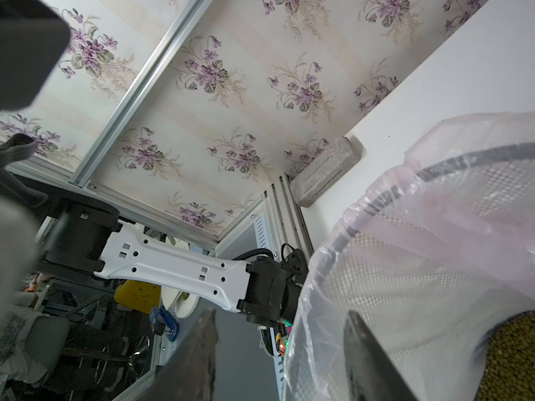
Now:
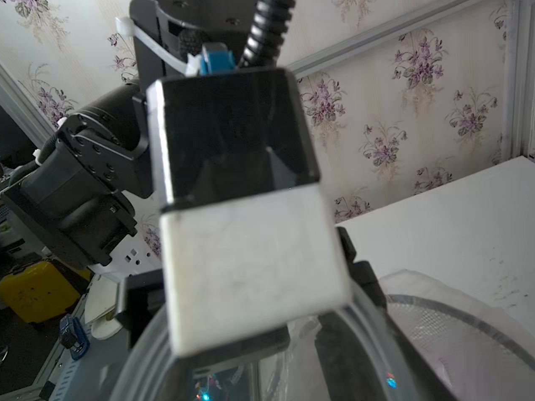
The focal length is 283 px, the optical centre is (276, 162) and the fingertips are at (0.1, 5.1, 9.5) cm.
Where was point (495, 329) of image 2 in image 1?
out of view
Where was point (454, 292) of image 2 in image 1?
out of view
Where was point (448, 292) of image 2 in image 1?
[526, 122]
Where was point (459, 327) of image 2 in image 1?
out of view
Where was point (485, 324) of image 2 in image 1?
out of view
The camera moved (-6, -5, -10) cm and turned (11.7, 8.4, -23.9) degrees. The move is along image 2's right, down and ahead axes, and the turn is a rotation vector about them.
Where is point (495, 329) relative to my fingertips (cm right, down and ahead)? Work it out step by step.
In image 1: out of view, so can't triangulate
Depth by eye: about 21.9 cm
Right of the camera: about 17.0 cm
Down from the camera: about 12.1 cm
From the fingertips = (right, down, depth) - fingertips = (17.0, 12.1, 21.9) - (0.1, 5.1, 9.5) = (16.9, 7.0, 12.4) cm
Would closing now pinch that exact spot? no
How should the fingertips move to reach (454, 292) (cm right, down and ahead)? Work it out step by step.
In image 1: out of view, so can't triangulate
Depth by eye: about 24.9 cm
Right of the camera: about 15.6 cm
Down from the camera: about 10.7 cm
From the fingertips = (right, down, depth) - fingertips = (15.6, 10.7, 24.9) - (0.1, 5.1, 9.5) = (15.5, 5.6, 15.4) cm
Would closing now pinch that exact spot? no
